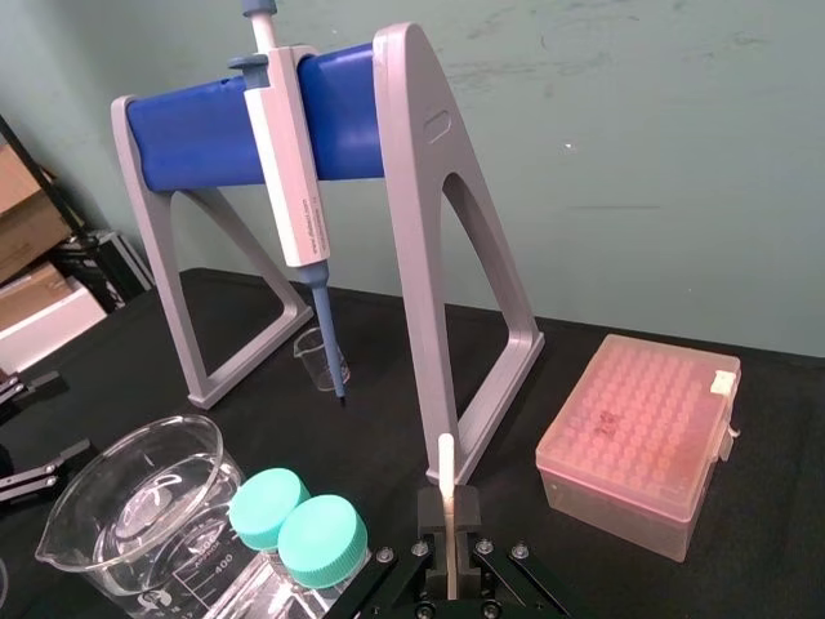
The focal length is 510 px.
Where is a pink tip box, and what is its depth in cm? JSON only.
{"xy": [645, 440], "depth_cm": 28.0}
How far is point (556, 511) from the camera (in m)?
0.318
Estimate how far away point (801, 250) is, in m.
0.578
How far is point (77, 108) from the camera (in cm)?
129.4
